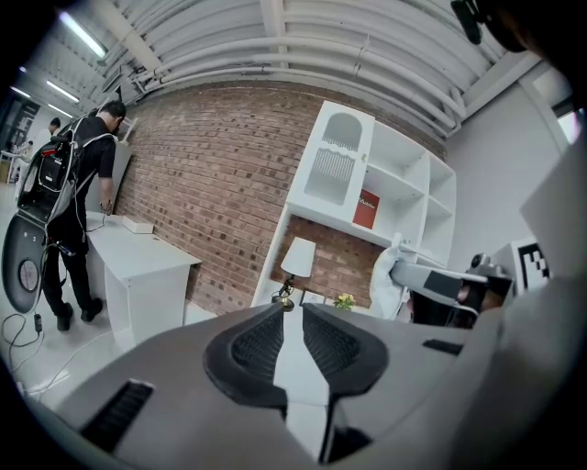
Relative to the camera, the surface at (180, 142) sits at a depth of 38.2 in.
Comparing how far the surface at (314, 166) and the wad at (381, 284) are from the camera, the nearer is the wad at (381, 284).
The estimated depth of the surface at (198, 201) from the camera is 37.0 in.
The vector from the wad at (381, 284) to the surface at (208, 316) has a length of 48.9 in.
